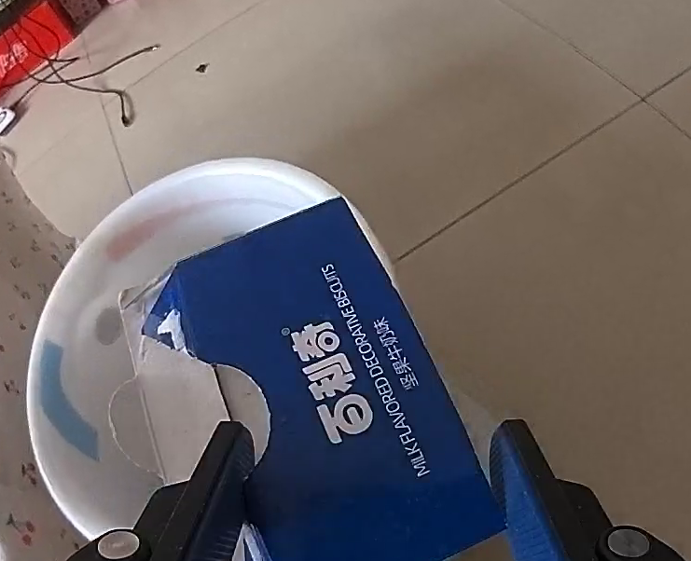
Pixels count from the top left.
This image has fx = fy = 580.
Which of these two is further from the camera: point 205,24, the blue box near 362,405? Answer: point 205,24
How far from the camera would you say point 393,344 is? (in cm) Answer: approx. 11.7 cm
depth of point 315,388 relative to point 200,476, how much more
(in cm) Answer: approx. 2.1 cm
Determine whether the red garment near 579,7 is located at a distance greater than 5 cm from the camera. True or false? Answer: can't see any red garment
